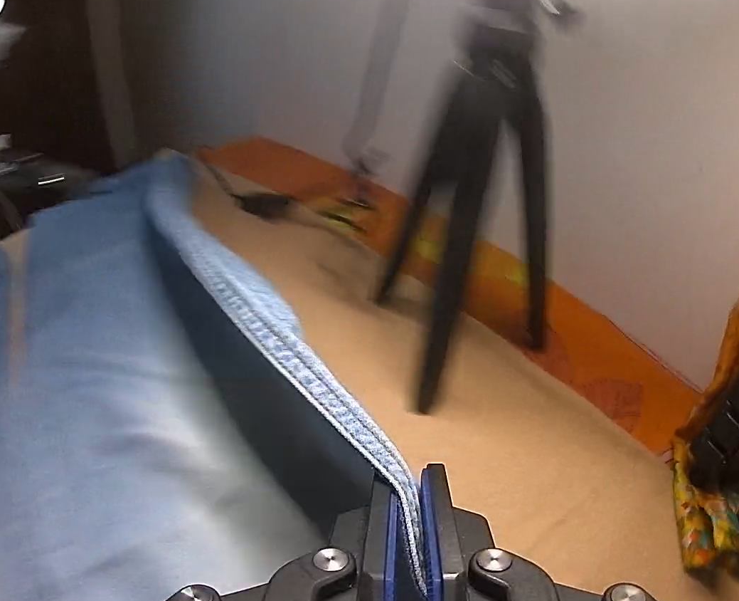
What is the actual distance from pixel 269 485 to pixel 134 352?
0.420 feet

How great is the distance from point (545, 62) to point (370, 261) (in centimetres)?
18.6

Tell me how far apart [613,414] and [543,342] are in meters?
0.060

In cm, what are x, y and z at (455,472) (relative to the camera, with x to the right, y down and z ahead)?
(3.9, 7.8, 18.6)

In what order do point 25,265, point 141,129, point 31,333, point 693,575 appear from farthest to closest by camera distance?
point 141,129 > point 25,265 > point 31,333 > point 693,575

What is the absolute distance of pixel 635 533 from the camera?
0.154 meters

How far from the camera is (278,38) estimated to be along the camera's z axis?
1.420 ft

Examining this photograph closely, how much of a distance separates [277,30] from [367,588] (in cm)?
52.4

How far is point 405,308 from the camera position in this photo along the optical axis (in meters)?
0.271

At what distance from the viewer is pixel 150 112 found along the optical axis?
0.948 metres

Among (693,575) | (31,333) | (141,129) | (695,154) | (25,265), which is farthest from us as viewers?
(141,129)

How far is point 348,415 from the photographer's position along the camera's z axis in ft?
0.379

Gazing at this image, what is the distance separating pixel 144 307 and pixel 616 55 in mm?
338

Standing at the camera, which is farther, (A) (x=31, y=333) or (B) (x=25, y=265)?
(B) (x=25, y=265)

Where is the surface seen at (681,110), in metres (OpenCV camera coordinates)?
(0.173, -0.116, 0.186)

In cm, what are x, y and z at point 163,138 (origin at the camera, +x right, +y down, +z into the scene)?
(-49.4, -40.1, 92.4)

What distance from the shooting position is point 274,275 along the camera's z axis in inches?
11.87

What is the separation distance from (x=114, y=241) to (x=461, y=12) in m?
0.327

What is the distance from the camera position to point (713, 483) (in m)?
0.155

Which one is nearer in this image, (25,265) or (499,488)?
(499,488)

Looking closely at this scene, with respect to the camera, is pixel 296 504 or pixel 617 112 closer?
pixel 296 504

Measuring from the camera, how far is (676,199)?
0.212 meters

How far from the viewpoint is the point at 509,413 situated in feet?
0.690
